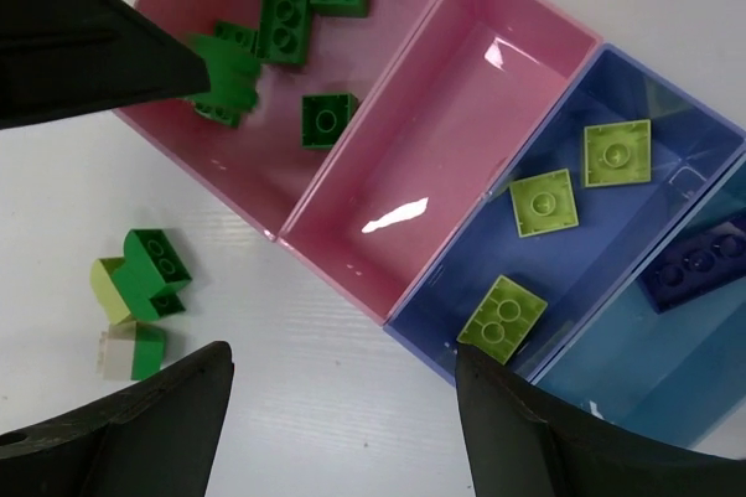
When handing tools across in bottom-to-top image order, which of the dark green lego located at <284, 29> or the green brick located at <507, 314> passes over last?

The dark green lego

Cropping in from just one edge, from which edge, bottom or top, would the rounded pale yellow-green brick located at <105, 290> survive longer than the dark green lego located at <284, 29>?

Top

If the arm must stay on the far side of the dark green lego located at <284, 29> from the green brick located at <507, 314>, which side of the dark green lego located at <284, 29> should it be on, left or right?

Left

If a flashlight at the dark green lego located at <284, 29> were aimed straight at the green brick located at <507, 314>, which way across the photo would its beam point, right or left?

Right

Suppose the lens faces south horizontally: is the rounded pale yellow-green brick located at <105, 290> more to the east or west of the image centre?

East

